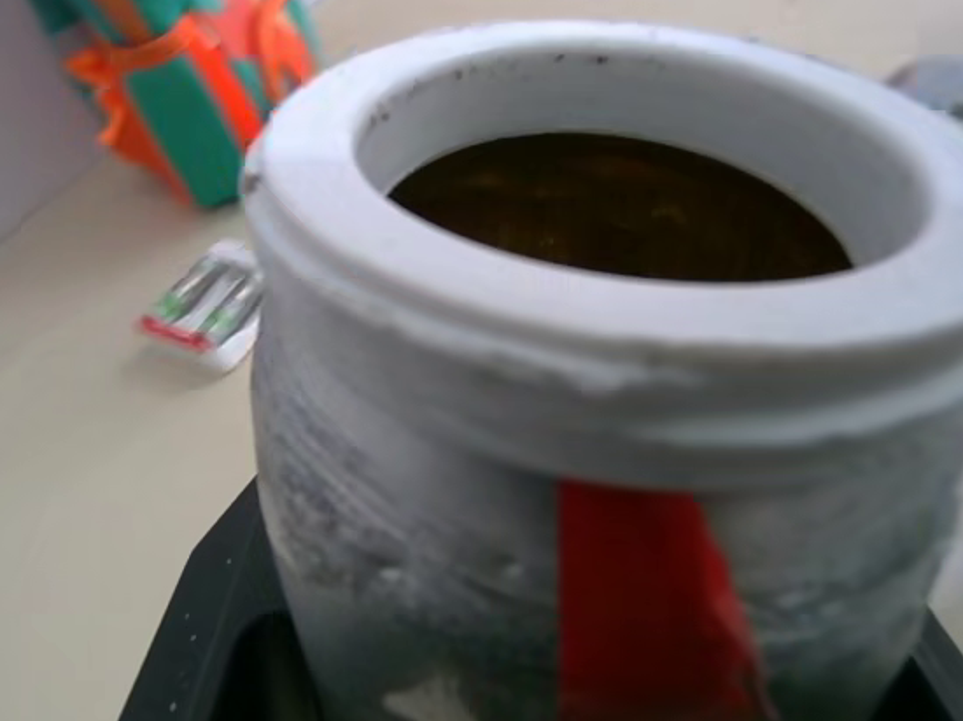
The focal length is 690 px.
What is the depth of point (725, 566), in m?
0.06
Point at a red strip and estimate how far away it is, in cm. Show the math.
Position in the image: (655, 644)
Opposite edges: (560, 632), (749, 639)
Apparent span = sqrt((749 - 560)^2 + (639 - 632)^2) = 189 px
Physical span: about 1.6 cm
Depth = focal length * physical span / apparent span = 690 * 1.6 / 189 = 5.8 cm
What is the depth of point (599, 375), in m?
0.05
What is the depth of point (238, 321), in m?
0.30
